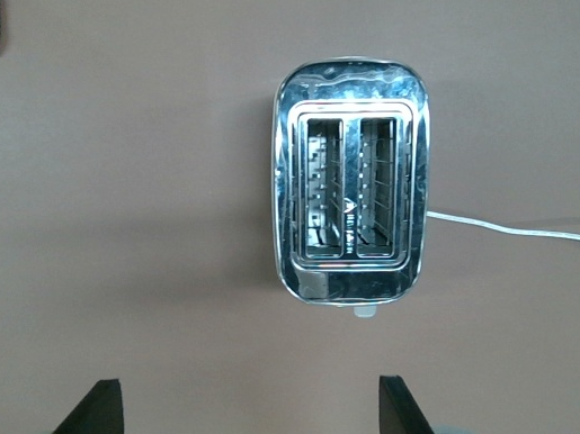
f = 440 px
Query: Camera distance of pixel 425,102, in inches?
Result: 16.7 inches.
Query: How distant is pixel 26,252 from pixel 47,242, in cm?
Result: 3.7 centimeters.
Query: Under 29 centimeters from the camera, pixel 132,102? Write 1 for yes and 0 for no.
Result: 0
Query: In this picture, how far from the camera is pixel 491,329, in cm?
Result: 65.2 centimeters.
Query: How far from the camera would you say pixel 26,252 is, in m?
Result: 0.632 meters.
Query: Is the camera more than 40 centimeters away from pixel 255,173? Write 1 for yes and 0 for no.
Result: 1
